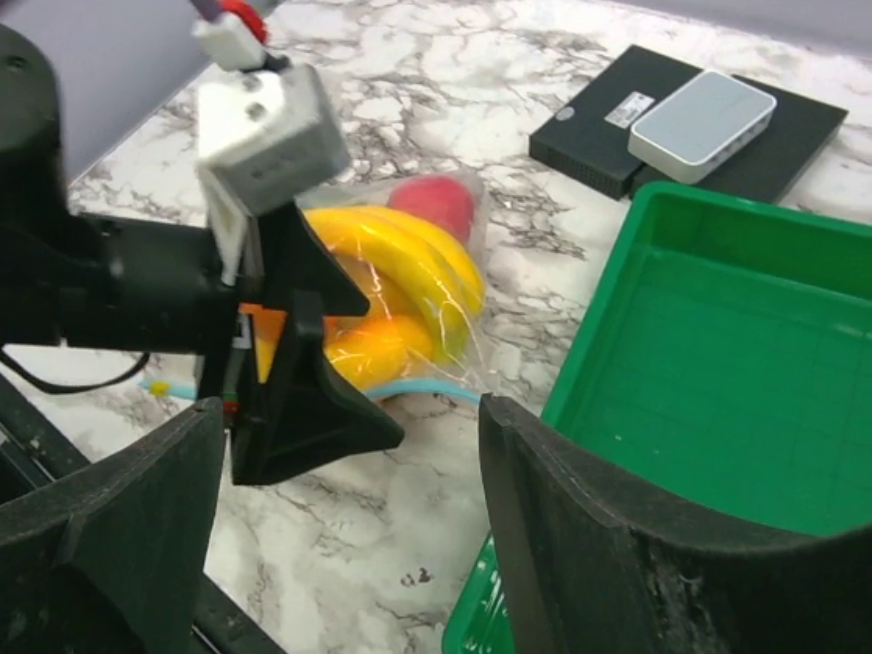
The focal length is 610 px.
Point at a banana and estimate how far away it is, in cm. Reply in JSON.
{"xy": [401, 255], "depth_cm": 40.6}
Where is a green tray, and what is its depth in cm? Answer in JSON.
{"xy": [718, 372], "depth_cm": 43.5}
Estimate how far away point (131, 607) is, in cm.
9.2
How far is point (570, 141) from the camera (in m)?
0.550
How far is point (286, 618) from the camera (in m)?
0.412
